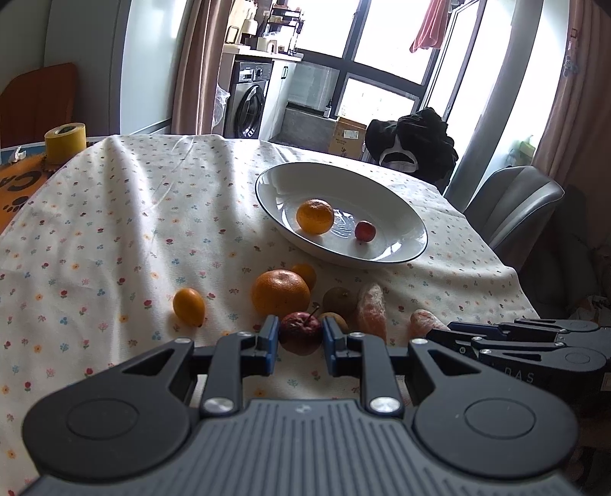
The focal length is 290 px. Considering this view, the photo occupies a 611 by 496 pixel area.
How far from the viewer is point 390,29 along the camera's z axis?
6.387 feet

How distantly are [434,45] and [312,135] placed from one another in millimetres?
1514

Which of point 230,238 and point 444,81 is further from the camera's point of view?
point 444,81

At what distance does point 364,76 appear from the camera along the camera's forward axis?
2320mm

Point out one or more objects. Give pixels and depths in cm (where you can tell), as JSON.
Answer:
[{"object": "white bowl", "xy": [397, 214], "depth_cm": 36.2}, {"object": "kumquat", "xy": [188, 306], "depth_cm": 18.7}, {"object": "dark red apple", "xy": [300, 331], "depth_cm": 13.1}, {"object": "small red fruit", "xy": [365, 231], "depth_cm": 31.4}, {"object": "grey chair", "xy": [516, 206]}, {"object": "floral tablecloth", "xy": [115, 229], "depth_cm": 24.5}]

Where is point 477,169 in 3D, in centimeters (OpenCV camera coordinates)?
(84.9, -41.0, 113.5)

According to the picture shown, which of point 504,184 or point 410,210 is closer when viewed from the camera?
point 410,210

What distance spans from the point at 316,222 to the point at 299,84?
281.3cm

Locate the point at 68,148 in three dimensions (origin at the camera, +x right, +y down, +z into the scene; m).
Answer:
(-0.376, -0.172, 0.318)

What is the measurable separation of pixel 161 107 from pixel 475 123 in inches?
56.29

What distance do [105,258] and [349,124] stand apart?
2.451 meters

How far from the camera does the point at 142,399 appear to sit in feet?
0.181

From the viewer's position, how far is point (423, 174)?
117.1 cm

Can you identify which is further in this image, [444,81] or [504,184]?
[444,81]

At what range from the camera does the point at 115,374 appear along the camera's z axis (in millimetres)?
63

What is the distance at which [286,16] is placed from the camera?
2008 millimetres

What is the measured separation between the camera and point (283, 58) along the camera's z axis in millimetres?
1911

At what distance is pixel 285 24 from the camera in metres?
2.036
